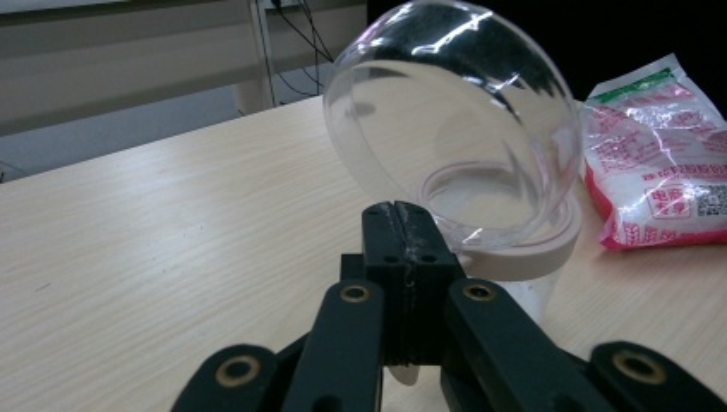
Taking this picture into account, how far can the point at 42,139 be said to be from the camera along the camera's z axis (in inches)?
72.52

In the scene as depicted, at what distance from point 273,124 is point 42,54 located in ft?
4.104

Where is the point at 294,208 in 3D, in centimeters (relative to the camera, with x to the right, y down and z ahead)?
(-6.2, 0.2, 33.1)

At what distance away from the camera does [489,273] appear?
0.156 m

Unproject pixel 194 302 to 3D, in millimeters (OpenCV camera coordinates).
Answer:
(-113, 65, 248)

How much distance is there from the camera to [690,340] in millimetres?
218

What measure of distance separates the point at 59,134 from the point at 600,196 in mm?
2395

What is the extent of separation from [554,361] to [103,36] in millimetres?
1659

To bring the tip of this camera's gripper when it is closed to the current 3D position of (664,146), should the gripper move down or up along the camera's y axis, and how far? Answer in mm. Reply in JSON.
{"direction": "up", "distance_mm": 52}

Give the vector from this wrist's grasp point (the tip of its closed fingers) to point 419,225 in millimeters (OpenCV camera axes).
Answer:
(7, -2, 1)

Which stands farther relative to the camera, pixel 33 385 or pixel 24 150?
pixel 24 150

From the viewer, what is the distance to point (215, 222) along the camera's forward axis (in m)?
0.316

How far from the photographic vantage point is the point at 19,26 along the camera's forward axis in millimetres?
1152

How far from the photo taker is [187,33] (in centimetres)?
142.2

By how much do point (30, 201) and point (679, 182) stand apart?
0.540 metres

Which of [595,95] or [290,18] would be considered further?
[290,18]

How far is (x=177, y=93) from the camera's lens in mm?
1512

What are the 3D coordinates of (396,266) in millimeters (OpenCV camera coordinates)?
(8, 14, 85)

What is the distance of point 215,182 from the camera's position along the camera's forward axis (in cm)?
36.8

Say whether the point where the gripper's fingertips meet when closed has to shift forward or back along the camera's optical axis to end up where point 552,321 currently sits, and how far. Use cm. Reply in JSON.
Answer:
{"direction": "forward", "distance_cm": 11.7}

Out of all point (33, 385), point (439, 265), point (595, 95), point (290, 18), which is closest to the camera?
point (439, 265)

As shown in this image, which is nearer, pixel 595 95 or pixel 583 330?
pixel 583 330

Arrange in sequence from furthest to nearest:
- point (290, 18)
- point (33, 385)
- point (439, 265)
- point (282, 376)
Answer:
point (290, 18), point (33, 385), point (439, 265), point (282, 376)

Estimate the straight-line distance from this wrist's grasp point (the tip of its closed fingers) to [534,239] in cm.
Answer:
7.4

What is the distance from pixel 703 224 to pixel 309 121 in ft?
1.311

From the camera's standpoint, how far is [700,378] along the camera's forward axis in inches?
7.88

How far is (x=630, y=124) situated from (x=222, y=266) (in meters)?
0.341
